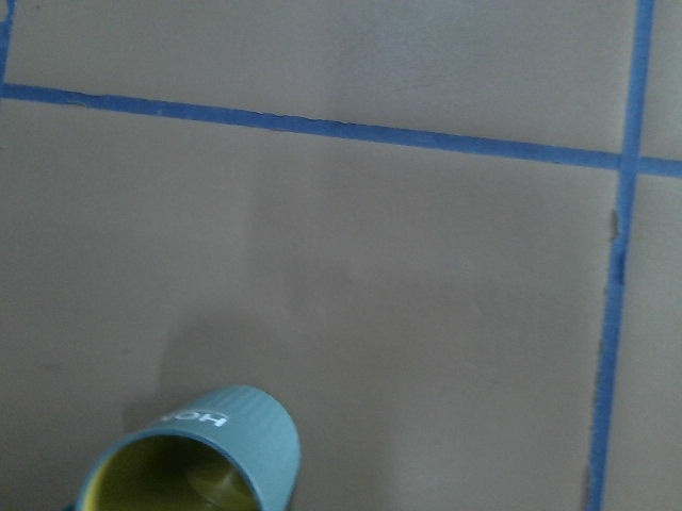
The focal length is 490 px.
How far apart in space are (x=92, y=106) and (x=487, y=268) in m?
0.27

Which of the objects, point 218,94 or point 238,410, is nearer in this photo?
point 238,410

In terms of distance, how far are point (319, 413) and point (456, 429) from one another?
8.2cm

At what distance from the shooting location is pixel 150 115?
12.19 inches

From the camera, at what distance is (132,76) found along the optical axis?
312 mm

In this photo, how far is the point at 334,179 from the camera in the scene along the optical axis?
30.2 centimetres

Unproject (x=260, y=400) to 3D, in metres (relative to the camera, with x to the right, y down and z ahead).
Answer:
(-0.046, 0.084, 0.280)

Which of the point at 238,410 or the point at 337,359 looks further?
the point at 337,359

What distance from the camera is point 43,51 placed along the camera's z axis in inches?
12.44

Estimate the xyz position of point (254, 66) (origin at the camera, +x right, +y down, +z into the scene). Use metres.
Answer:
(-0.055, -0.117, 0.307)

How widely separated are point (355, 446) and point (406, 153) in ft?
0.59

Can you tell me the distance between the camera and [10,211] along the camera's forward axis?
0.31m

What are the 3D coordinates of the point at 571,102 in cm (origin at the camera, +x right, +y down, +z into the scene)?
(13.8, -9.1, 29.5)

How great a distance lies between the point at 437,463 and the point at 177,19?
0.32 metres

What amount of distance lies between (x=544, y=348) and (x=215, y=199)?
21.8cm

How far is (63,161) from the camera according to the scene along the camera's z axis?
0.31 meters

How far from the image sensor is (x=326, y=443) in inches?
11.68

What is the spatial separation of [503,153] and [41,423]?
1.085 ft

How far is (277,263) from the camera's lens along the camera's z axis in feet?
0.99

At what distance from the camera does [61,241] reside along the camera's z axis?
311 mm

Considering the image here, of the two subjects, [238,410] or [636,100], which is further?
[636,100]
